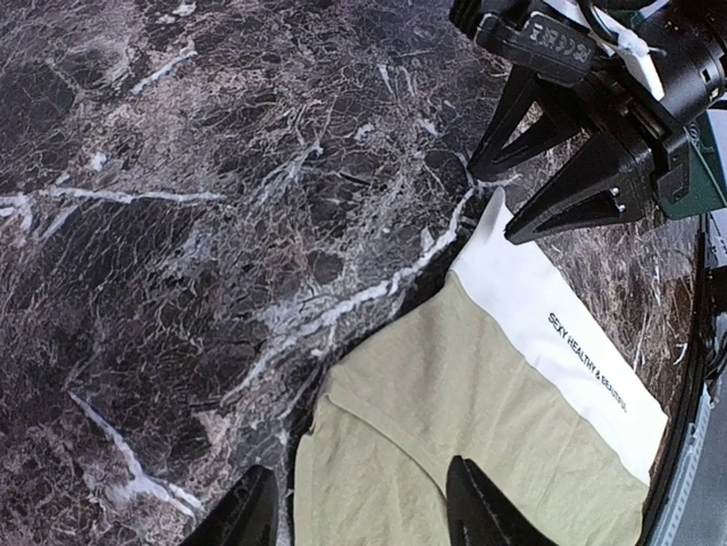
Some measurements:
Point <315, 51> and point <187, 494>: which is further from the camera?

I'd go with point <315, 51>.

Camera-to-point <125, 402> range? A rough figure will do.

Depth: 13 centimetres.

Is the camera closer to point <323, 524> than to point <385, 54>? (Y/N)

Y

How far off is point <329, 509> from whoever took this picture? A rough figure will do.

15 centimetres from the camera.

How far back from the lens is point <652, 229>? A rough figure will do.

Depth: 34 centimetres.

